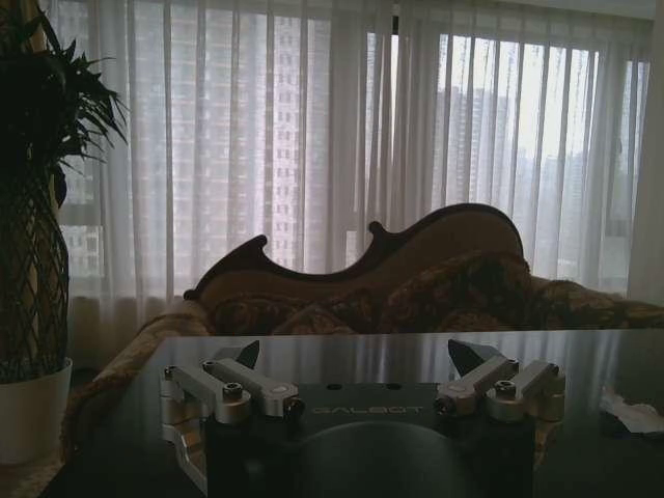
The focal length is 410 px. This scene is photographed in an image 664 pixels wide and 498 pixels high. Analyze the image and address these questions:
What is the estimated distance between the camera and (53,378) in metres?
1.618

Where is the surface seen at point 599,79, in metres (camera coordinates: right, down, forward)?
(1.827, -1.198, 2.775)

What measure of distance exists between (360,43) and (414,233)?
50.37 inches

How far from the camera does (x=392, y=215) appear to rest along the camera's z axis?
260.4cm

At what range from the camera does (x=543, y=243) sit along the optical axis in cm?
279.8

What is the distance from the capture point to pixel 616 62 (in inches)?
109.84

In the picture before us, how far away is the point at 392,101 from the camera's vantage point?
8.356ft

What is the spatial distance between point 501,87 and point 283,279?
1960mm

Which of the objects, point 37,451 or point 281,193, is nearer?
point 37,451

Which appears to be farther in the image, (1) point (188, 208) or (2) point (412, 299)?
(1) point (188, 208)

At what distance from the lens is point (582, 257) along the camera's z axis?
288.1 cm

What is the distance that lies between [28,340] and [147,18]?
1775 mm

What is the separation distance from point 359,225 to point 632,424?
2.145 metres

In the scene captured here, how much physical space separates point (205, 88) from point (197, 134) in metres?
0.263

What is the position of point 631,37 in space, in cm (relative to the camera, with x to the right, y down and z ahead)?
(204.4, -147.9, 277.4)

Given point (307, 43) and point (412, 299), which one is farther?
point (307, 43)

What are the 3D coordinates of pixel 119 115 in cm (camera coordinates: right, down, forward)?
(-119.4, -77.7, 228.1)

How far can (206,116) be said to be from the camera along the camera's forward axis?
92.41 inches

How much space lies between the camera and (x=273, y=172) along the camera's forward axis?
2446 millimetres

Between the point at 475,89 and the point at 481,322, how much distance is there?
169.4 cm

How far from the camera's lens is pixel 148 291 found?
7.850 ft
